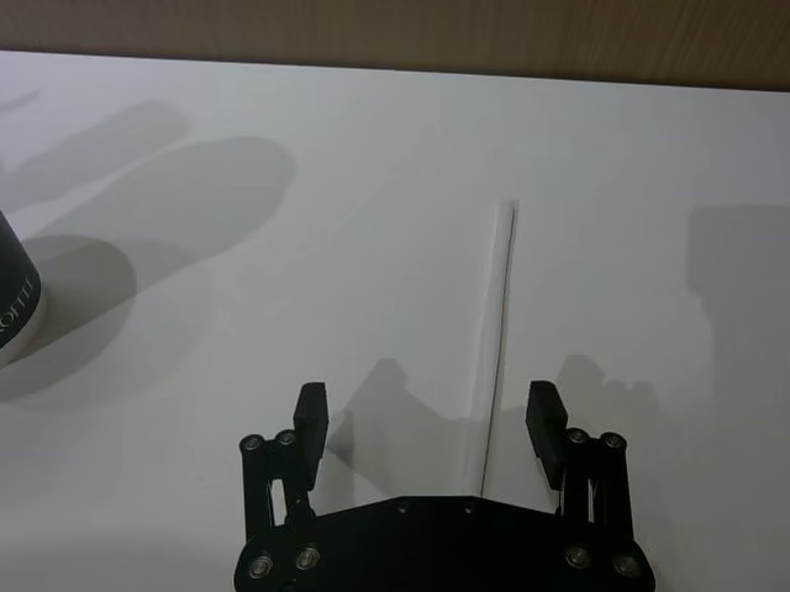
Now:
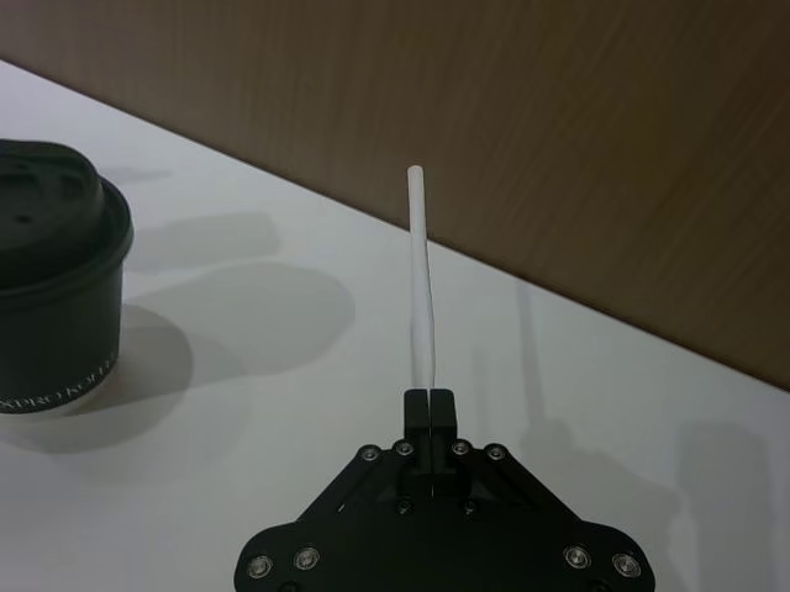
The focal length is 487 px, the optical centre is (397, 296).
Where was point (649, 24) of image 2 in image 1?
out of view
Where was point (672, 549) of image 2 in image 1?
[709, 348]
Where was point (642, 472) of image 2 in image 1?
[664, 286]
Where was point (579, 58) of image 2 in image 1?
out of view
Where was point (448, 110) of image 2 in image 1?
out of view
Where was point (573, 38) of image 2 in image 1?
out of view
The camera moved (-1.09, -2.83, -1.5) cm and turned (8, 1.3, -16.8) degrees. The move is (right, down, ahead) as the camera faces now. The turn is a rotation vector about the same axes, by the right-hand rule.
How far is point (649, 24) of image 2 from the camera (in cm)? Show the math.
In image 1: out of view, so can't triangulate
Depth ≈ 28.7 cm
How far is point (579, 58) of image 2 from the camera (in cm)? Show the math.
In image 1: out of view, so can't triangulate
Depth ≈ 31.0 cm
